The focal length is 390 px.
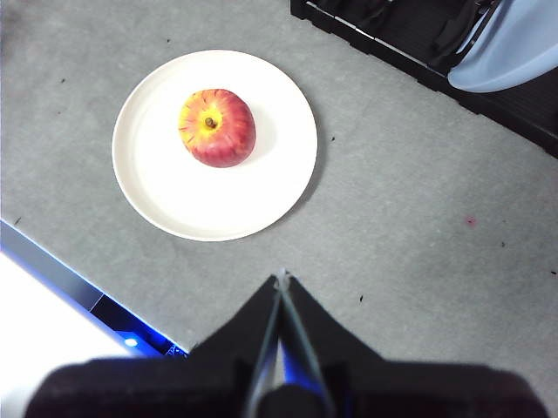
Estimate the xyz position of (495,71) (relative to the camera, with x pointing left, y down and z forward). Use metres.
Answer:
(-0.170, -0.111, 0.321)

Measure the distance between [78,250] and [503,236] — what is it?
41.7cm

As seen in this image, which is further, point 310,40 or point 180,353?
point 310,40

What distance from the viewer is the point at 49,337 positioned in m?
0.361

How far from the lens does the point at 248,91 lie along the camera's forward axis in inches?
16.51

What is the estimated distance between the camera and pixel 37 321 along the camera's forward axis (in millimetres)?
364

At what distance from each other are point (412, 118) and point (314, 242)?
0.557 feet

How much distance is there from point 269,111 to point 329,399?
37.2 cm

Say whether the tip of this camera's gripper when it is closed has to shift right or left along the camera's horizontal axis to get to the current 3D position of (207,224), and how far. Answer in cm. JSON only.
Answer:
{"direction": "left", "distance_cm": 7.7}

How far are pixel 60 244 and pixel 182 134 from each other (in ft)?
0.550

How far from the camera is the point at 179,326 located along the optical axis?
1.216 ft

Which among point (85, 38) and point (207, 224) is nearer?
point (207, 224)

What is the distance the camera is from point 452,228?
0.390 m

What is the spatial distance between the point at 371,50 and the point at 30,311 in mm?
430

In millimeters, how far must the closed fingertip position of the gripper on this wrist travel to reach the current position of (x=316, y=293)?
253

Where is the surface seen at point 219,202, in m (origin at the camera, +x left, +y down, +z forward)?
(0.067, -0.005, 0.391)

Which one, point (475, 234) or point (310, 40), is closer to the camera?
point (475, 234)

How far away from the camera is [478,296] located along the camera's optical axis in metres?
0.375

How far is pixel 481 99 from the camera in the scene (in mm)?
400

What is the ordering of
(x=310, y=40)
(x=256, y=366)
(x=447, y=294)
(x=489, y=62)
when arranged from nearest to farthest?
(x=256, y=366)
(x=489, y=62)
(x=447, y=294)
(x=310, y=40)

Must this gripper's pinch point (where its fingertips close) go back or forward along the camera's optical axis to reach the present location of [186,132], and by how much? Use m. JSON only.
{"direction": "forward", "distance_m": 0.219}

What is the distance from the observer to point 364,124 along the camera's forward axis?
1.372 ft

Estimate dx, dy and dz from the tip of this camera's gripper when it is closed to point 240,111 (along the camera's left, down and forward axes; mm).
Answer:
(41, -113, 222)

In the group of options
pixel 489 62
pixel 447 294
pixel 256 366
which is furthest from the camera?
pixel 447 294

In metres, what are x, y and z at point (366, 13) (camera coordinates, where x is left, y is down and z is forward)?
(-0.088, -0.214, 0.433)

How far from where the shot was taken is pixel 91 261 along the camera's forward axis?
38.4cm

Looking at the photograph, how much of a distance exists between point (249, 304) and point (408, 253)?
0.310 m
